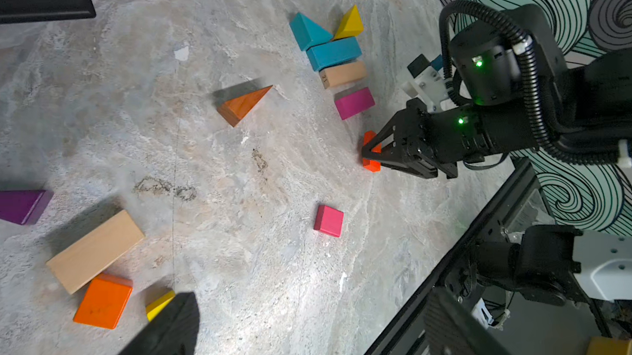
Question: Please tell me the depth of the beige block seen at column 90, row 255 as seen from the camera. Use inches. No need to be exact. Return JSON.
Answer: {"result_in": 9}

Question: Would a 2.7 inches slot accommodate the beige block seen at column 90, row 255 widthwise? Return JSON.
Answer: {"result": true}

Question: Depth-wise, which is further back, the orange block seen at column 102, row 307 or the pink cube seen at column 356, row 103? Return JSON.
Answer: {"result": "pink cube"}

